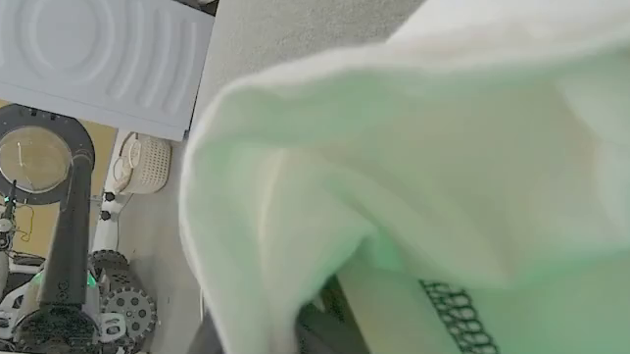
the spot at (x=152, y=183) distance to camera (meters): 1.7
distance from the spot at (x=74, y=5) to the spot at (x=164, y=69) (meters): 0.3
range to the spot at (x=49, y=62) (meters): 1.4
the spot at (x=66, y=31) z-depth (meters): 1.4
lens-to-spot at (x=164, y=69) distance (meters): 1.5
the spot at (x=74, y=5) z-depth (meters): 1.4
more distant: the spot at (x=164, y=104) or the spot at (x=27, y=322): spot at (x=164, y=104)
